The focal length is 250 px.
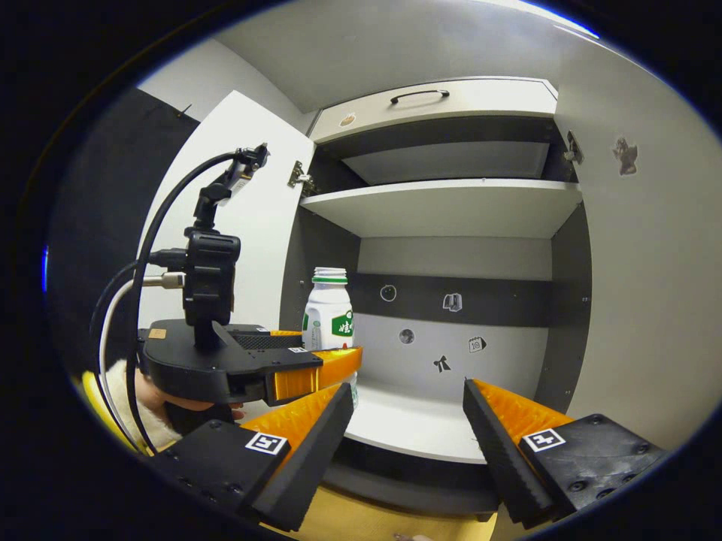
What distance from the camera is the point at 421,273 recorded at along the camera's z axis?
536 mm

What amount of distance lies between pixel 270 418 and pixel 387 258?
1.699 ft

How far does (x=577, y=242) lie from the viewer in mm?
250

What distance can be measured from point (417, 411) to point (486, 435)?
1.328 feet

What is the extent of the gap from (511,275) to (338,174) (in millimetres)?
466

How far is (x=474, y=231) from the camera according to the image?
1.525 feet

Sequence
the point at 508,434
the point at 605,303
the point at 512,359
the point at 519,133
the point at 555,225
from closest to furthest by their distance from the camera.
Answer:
the point at 508,434 → the point at 605,303 → the point at 519,133 → the point at 555,225 → the point at 512,359

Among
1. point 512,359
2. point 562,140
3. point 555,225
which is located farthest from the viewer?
point 512,359

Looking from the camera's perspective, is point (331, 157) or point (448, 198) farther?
point (331, 157)

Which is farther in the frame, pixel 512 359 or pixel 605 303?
pixel 512 359

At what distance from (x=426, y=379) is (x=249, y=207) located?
533mm

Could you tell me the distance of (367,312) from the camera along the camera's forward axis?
23.18 inches

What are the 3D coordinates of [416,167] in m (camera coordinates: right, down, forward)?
(0.124, -0.285, 0.524)

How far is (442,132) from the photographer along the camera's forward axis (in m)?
0.35

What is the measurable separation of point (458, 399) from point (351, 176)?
26.10 inches

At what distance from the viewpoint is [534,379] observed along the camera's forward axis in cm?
36.7

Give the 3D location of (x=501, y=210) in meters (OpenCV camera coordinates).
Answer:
(0.227, -0.116, 0.336)

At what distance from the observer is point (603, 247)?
152 mm

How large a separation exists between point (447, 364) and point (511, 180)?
439mm

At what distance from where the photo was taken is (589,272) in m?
0.20

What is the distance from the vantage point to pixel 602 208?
14.5 centimetres

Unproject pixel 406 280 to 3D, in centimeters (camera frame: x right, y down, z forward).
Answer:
(10.5, 2.7, 55.1)
